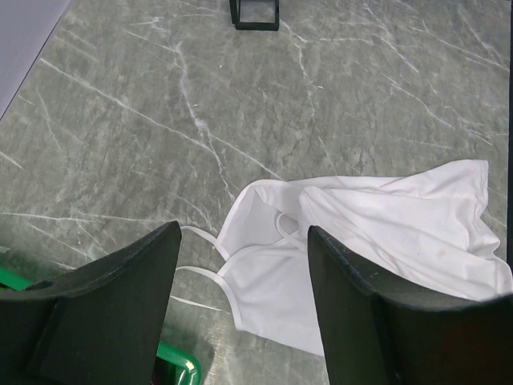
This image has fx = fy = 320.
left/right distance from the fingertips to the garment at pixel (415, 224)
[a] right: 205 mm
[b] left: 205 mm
[a]
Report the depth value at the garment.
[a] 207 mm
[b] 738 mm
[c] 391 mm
[c]
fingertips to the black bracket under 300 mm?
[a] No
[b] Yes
[a]
